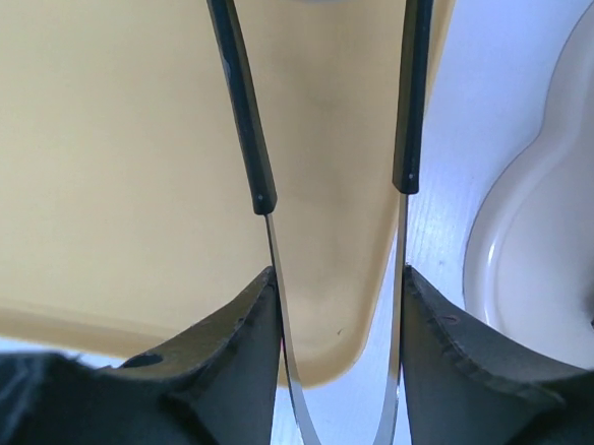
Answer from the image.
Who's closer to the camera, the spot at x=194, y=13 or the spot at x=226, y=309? The spot at x=226, y=309.
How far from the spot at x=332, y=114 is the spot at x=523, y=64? Just about 3.7 inches.
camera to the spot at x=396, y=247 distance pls Close to 8.6 inches.
